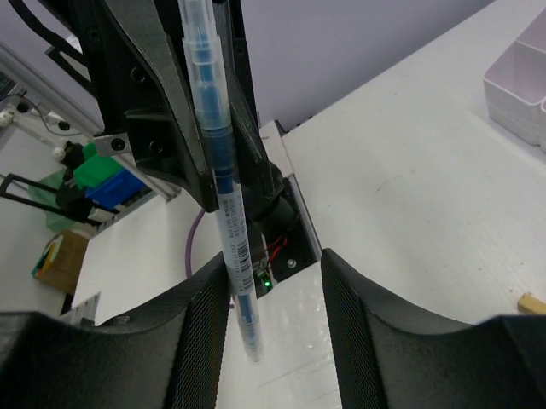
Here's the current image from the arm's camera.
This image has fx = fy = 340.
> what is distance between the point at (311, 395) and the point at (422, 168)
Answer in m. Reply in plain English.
The point at (311, 395) and the point at (422, 168) sit about 0.341 m from each other.
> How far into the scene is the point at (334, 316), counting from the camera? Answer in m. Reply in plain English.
In camera coordinates, the point at (334, 316) has a depth of 0.119 m.
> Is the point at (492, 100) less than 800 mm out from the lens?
Yes.
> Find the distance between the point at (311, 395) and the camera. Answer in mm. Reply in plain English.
From where the picture was taken, the point at (311, 395) is about 386 mm away.
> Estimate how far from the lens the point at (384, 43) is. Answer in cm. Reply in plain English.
From the lens, the point at (384, 43) is about 67.0 cm away.
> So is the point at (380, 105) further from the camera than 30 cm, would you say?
Yes.
